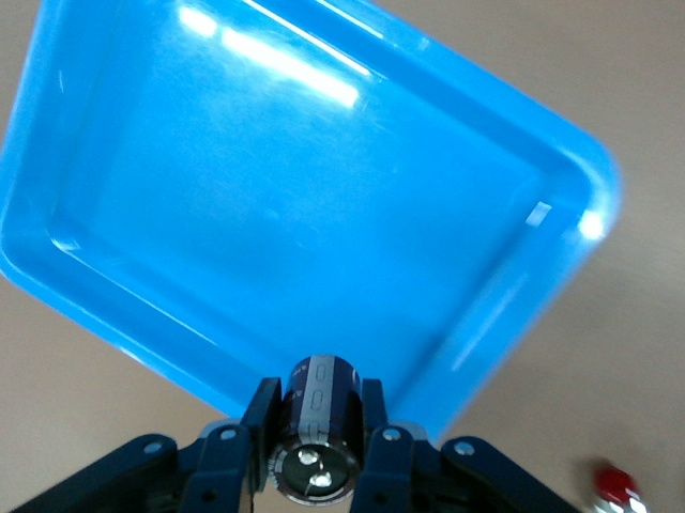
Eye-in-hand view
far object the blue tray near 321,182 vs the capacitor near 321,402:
blue tray
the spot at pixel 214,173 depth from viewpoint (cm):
27
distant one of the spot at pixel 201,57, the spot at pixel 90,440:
spot at pixel 90,440
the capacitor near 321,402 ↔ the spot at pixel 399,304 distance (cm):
14
